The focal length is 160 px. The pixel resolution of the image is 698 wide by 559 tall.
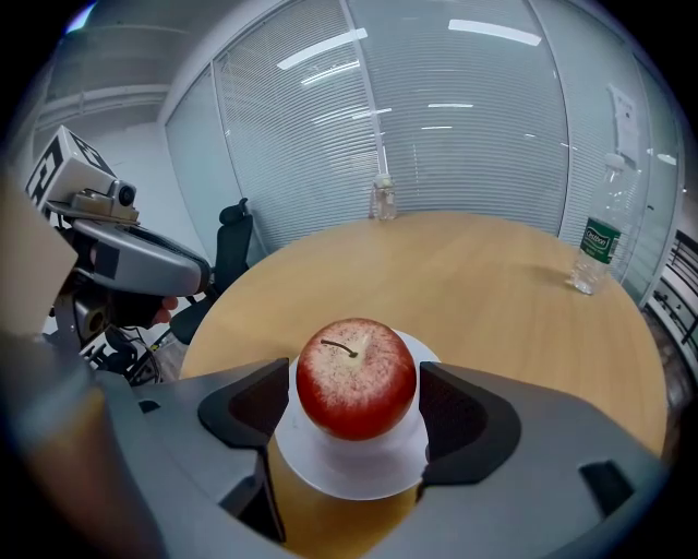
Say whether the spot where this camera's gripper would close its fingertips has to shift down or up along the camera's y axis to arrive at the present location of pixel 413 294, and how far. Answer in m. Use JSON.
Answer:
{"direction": "up", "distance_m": 0.032}

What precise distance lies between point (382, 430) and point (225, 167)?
5.363 feet

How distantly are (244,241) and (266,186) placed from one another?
40.9 centimetres

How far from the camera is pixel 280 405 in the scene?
0.228 ft

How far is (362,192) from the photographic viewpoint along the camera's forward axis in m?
0.843

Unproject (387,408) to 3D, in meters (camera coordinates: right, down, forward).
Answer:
(0.017, 0.058, 0.063)

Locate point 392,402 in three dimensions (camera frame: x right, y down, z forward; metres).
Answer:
(0.019, 0.056, 0.064)

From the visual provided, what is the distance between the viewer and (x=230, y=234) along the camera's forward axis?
3.356 ft

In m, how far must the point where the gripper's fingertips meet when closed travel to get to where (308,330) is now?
0.112

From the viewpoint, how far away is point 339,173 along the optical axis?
814mm

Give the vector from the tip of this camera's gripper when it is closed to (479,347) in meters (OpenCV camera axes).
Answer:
(0.138, 0.016, 0.030)

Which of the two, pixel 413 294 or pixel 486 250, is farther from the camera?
pixel 486 250

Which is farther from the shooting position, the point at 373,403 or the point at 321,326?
the point at 321,326

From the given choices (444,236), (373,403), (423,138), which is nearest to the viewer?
(373,403)

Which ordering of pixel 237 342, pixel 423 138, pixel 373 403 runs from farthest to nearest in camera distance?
pixel 423 138, pixel 237 342, pixel 373 403

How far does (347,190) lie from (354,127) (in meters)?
0.339

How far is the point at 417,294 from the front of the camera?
22.7 centimetres

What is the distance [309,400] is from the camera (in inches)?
2.65

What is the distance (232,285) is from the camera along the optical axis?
15.00 inches

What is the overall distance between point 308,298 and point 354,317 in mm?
97

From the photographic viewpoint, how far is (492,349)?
0.129 meters

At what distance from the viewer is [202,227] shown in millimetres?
1408

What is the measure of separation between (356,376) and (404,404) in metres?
0.030

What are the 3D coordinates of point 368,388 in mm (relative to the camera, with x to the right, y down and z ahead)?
(8, 48, 65)

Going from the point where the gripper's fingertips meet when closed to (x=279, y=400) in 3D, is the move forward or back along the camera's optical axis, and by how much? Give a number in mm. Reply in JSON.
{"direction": "back", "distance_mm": 37}

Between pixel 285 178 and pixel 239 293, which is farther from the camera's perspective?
pixel 285 178

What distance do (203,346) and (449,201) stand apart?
1039 millimetres
